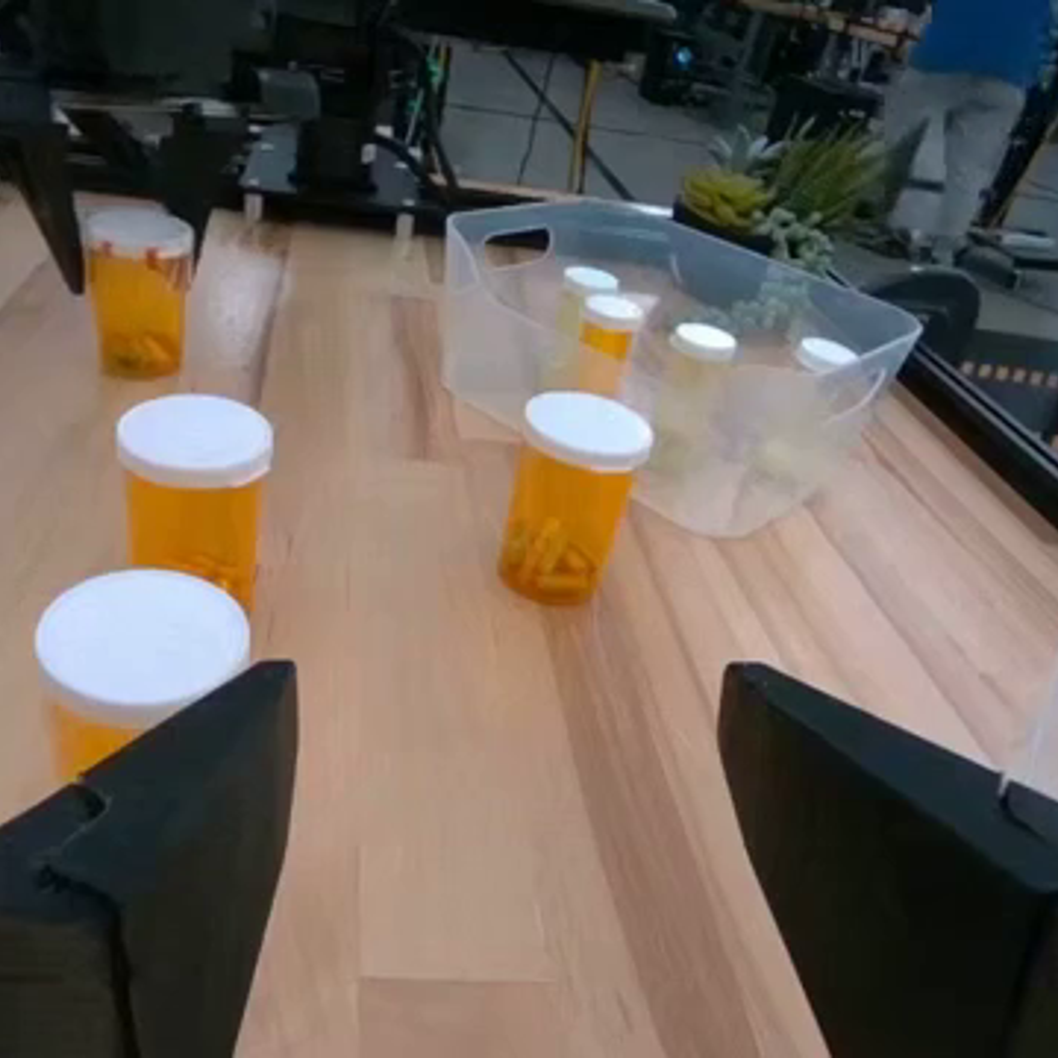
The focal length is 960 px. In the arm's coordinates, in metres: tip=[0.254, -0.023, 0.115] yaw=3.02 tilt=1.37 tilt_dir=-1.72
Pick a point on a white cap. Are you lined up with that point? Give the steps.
White cap: at (192, 436)
Where the gripper would land if it went straight down: below the image
Error right in the image ≈ -0.076 m
Error up in the image ≈ 0.177 m
Image right, in the arm's axes = (cos(yaw), sin(yaw)) = (cos(3.02), sin(3.02)) = (-0.993, 0.121)
Image up, in the arm's axes = (-sin(yaw), cos(yaw)) = (-0.121, -0.993)
Move = error right × image right + error up × image up = -0.076 × (-0.993, 0.121) + 0.177 × (-0.121, -0.993) = (0.054, -0.185) m
Goal = tip + move = (0.254, -0.023) + (0.054, -0.185) = (0.308, -0.208) m
Distance to move = √(0.054² + (-0.185)²) = 0.193 m
Lined up (within 0.02 m)? 0.193 ≥ 0.02, so no
